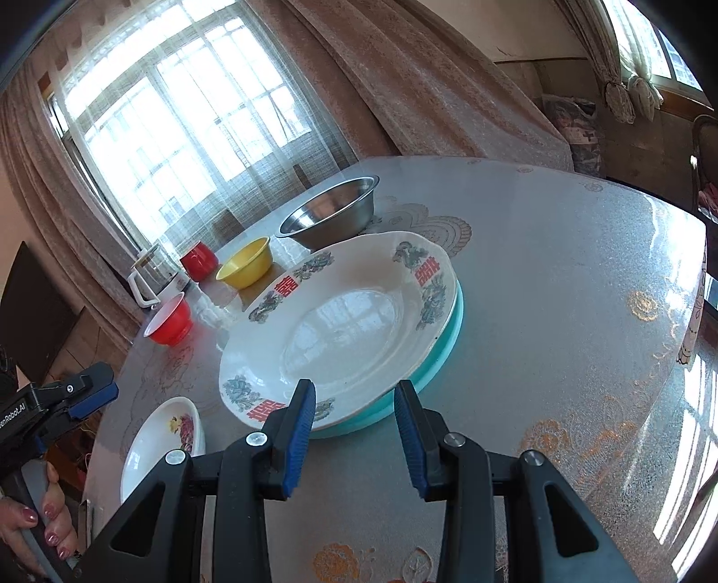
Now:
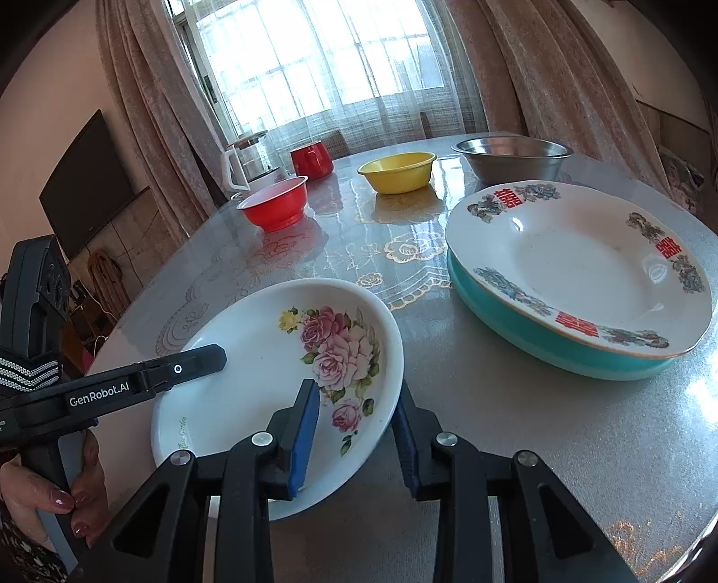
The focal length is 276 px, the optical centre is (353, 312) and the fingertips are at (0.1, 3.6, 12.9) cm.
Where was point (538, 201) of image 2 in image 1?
[312, 276]
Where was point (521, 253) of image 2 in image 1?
[291, 338]
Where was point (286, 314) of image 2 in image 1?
[171, 421]
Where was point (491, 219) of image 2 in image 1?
[267, 317]
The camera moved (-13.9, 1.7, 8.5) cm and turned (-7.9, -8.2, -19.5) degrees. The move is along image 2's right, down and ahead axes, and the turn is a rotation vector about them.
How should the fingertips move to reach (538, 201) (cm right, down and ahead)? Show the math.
Match in image 1: (312, 276)
Lens distortion: too large to triangulate
Depth by eye ≈ 18.2 cm
Right of the camera ≈ 15.8 cm
Down from the camera ≈ -9.5 cm
From the fingertips = (right, down, depth) - fingertips = (15.8, -9.5, 18.2) - (0.1, 3.6, 12.9) = (15.7, -13.1, 5.3) cm
Would the fingertips close on that exact spot? no
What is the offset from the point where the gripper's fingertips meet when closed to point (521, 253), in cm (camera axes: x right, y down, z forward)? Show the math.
Match in image 1: (291, 338)
Lens distortion: too large to triangulate
Depth by eye ≈ 16.7 cm
Right of the camera ≈ 12.0 cm
Down from the camera ≈ -4.2 cm
From the fingertips = (right, down, depth) - fingertips = (12.0, -4.2, 16.7) - (0.1, 3.6, 12.9) = (11.9, -7.8, 3.8) cm
Would the fingertips close on that exact spot? no
